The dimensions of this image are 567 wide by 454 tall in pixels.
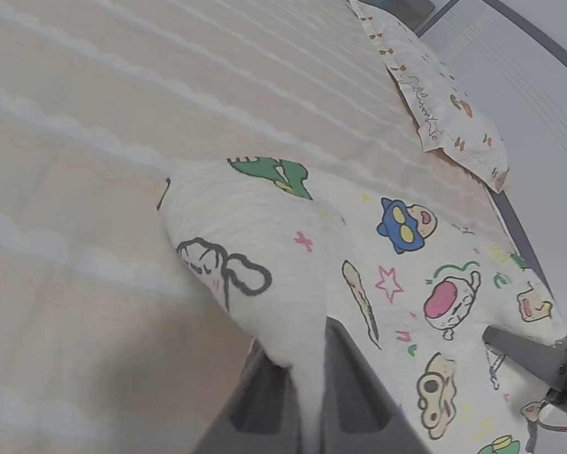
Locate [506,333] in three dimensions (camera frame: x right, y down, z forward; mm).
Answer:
(141, 76, 154)

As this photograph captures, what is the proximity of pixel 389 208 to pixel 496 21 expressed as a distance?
1181 mm

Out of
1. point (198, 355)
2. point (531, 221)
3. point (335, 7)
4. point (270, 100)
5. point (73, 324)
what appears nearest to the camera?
point (73, 324)

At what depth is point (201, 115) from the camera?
22.3 cm

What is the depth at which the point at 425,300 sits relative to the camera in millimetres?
165

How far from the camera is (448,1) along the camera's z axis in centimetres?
92.7

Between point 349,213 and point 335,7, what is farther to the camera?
point 335,7

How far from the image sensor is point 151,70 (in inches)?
8.30

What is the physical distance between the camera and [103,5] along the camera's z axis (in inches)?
8.03

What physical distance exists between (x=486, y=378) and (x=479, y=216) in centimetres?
47.9

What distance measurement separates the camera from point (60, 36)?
0.546 ft

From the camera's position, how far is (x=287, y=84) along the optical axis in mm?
323

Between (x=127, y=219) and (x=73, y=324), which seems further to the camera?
(x=127, y=219)

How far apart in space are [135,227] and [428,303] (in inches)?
6.98

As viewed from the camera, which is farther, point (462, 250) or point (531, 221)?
point (531, 221)

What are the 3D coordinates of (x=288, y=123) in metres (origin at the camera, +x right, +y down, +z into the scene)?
(0.004, -0.107, 0.287)

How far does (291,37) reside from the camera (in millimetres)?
402

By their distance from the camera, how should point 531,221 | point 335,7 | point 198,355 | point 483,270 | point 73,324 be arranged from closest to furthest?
point 73,324 < point 198,355 < point 483,270 < point 531,221 < point 335,7

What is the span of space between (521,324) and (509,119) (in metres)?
0.859

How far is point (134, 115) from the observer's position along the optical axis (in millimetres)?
186

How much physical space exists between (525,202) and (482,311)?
72.5cm

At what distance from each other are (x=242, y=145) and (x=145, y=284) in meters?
0.140

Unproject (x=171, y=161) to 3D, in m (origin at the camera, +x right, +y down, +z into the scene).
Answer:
(-0.078, -0.043, 0.191)
